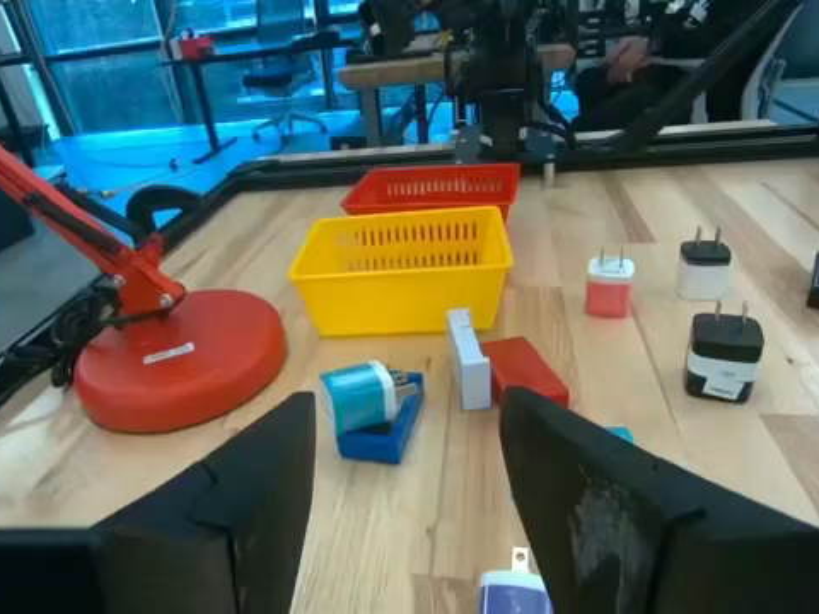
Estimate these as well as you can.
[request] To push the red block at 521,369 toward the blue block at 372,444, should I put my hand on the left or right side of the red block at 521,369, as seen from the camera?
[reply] right
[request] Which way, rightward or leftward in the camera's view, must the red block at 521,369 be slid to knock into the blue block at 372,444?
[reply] leftward
